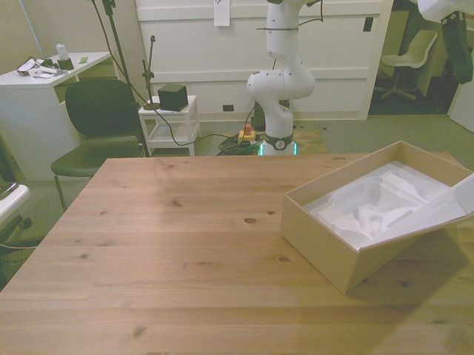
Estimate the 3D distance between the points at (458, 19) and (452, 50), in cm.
4.2
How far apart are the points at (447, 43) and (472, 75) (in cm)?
6.2
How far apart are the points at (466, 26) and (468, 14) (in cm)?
1.9
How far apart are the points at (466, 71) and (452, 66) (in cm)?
2.3
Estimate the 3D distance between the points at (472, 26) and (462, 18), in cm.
6.5
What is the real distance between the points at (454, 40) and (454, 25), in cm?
2.0
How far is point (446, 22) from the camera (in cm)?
43.4
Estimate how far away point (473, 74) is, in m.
0.42
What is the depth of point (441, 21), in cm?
44.5
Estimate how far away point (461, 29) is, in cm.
42.3
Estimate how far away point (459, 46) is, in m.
0.43
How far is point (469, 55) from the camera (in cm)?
42.3
